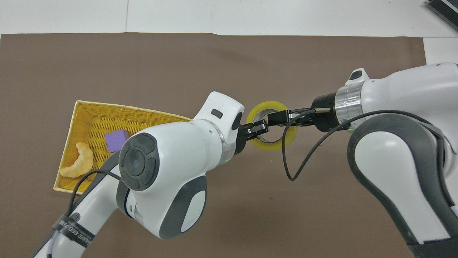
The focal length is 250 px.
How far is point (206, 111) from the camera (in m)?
0.42
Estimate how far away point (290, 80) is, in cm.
90.9
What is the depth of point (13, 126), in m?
0.88
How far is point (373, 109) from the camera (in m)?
0.39
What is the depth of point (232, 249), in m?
0.82
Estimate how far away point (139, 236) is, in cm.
82.3
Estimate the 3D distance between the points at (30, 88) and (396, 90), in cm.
111.1
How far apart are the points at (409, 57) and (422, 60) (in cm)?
5.5
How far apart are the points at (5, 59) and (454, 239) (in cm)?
132.5
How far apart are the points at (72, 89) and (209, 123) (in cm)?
74.4
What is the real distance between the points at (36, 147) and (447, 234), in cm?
108.6
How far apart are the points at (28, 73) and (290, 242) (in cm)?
111.6
